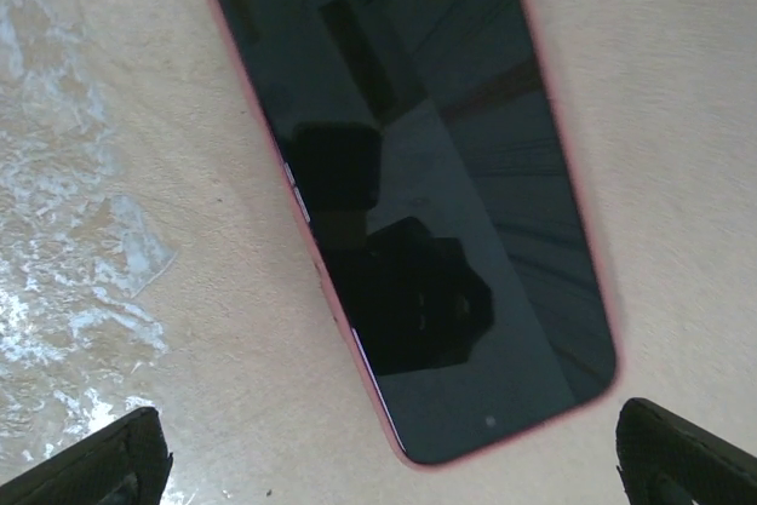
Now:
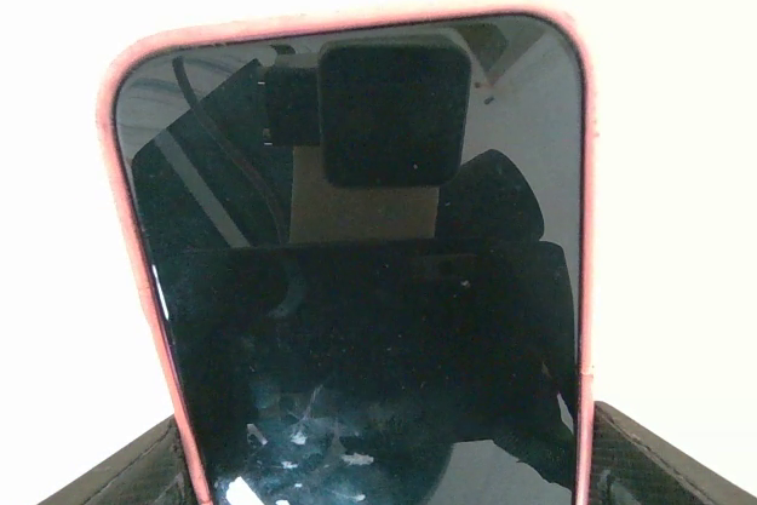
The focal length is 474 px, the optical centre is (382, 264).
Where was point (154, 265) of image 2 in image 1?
moved
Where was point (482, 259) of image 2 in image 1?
moved
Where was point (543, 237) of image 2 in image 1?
moved
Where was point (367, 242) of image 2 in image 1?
moved
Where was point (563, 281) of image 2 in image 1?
moved
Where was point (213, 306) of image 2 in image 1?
moved
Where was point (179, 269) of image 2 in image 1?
moved
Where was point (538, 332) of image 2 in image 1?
moved
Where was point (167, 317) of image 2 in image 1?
moved
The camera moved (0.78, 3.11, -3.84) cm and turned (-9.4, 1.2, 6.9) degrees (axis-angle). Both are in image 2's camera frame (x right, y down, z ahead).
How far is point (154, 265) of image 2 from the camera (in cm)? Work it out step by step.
Same point in image 1: it moved, so can't triangulate
Depth: about 7.1 cm
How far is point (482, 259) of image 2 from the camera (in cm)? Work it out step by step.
Same point in image 1: it moved, so can't triangulate
Depth: about 7.4 cm
